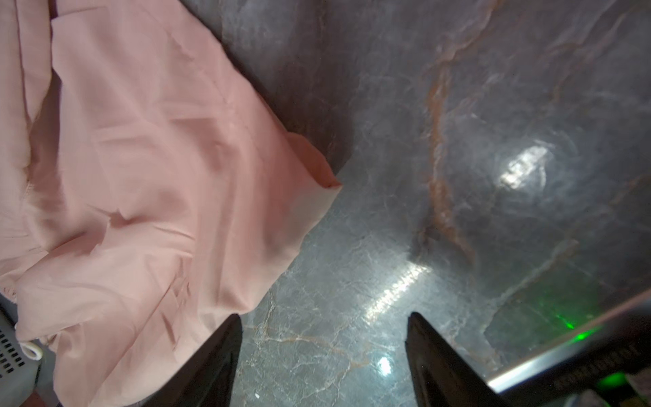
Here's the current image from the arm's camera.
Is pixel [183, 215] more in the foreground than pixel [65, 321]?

yes

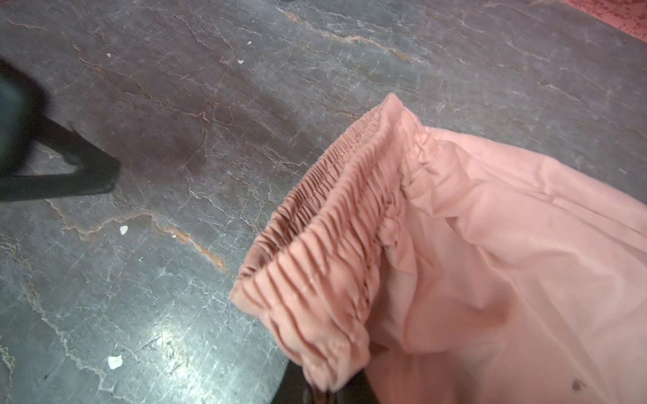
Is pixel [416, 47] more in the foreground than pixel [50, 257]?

no

